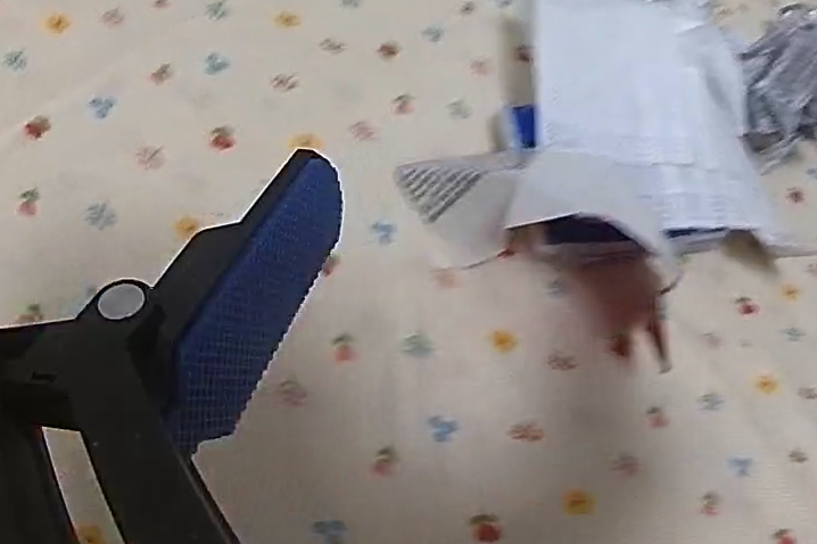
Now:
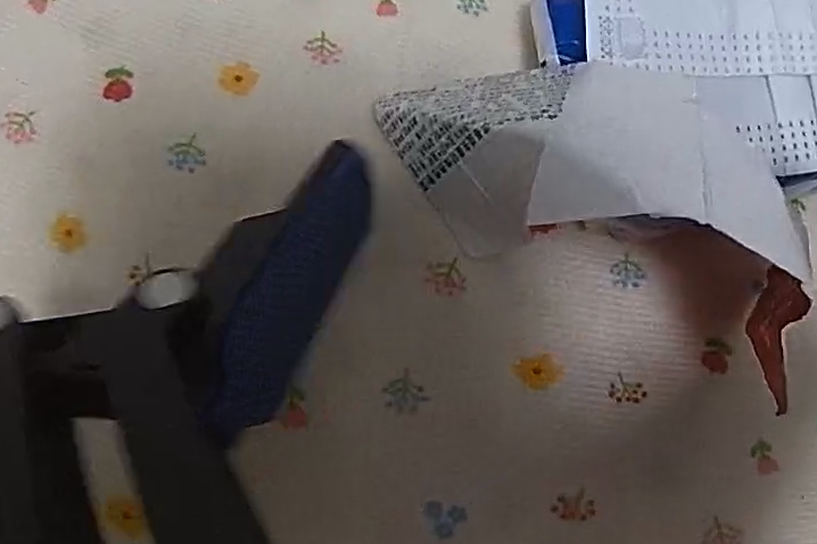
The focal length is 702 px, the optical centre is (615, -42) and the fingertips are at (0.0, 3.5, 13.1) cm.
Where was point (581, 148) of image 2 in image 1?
[540, 195]
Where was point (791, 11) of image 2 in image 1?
[675, 124]
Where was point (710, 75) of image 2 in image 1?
[620, 162]
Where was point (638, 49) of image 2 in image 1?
[572, 142]
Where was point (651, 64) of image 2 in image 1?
[581, 151]
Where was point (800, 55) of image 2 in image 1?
[680, 151]
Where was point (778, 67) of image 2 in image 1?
[665, 159]
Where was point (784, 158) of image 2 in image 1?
[668, 217]
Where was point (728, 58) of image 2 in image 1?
[632, 152]
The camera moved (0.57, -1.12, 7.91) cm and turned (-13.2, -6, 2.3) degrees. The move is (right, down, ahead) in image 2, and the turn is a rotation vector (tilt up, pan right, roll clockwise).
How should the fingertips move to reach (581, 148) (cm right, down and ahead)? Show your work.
Match in image 1: (540, 195)
Lens distortion: too large to triangulate
Estimated depth: about 10.3 cm
Right of the camera = (x - centre x) * depth / focal length = (581 - 615) * 10.3 / 702 = -0.5 cm
Down from the camera = (y - centre y) * depth / focal length = (148 - (-42)) * 10.3 / 702 = 2.8 cm
From the fingertips = (right, down, depth) - fingertips = (-0.5, 2.8, 10.3) - (0.0, 3.5, 13.1) = (-0.5, -0.7, -2.8) cm
Between the fingers? maybe
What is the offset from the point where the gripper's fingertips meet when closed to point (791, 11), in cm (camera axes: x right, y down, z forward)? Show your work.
Match in image 1: (675, 124)
Lens distortion: too large to triangulate
Estimated depth: about 15.5 cm
Right of the camera = (x - centre x) * depth / focal length = (791 - 615) * 15.5 / 702 = 3.9 cm
Down from the camera = (y - centre y) * depth / focal length = (11 - (-42)) * 15.5 / 702 = 1.2 cm
From the fingertips = (right, down, depth) - fingertips = (3.9, 1.2, 15.5) - (0.0, 3.5, 13.1) = (3.9, -2.3, 2.4) cm
Between the fingers? no
